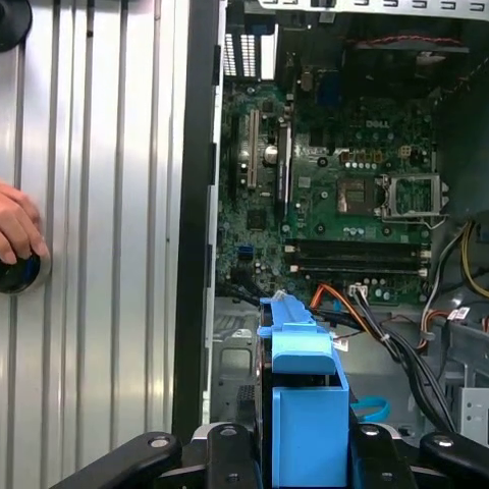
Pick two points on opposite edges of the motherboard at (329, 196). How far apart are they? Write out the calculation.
Physical size ≈ 20.2 cm
Opposite edges: (322, 281), (337, 102)
Apparent size = √((337 − 322)² + (281 − 102)²) = 180 px
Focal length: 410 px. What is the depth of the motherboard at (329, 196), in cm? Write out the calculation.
Distance = focal length × physical size / apparent size = 410 × 20.2 / 180 = 46.0 cm
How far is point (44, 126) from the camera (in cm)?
47.3
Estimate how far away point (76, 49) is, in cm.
47.6
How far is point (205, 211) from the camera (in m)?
0.30
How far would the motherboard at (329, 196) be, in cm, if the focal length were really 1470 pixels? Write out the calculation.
Distance = focal length × physical size / apparent size = 1470 × 20.2 / 180 = 165.0 cm
